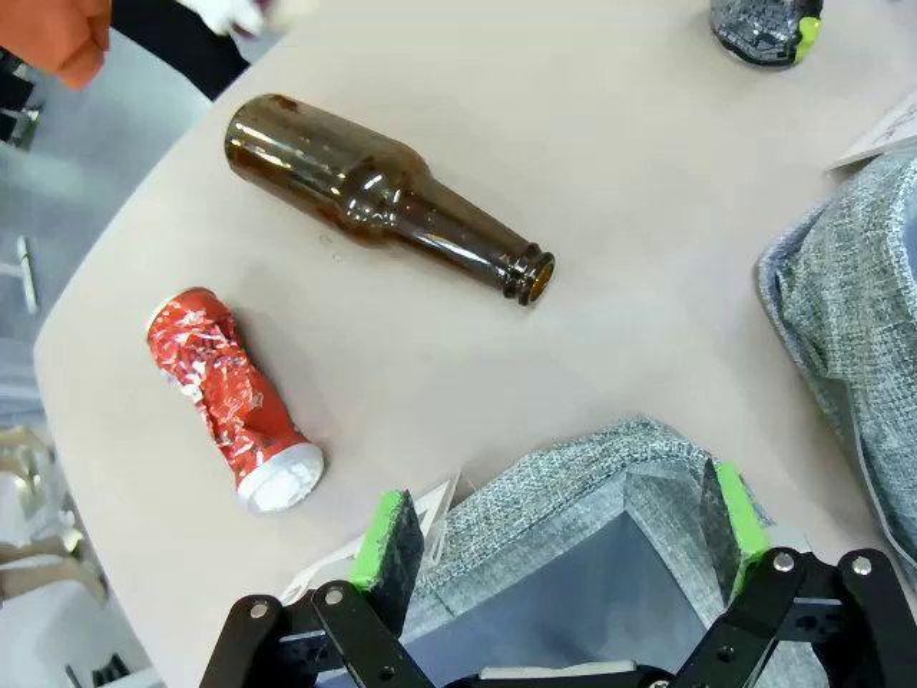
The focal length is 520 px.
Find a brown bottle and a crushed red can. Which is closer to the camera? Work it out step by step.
Brown bottle: pixel (380, 194), depth: about 22.1 cm
Crushed red can: pixel (229, 399), depth: about 24.5 cm
Compare the depths: 22.1 < 24.5
Closer: brown bottle
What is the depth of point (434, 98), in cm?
26.7
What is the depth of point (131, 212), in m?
0.329
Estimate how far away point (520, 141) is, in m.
0.251
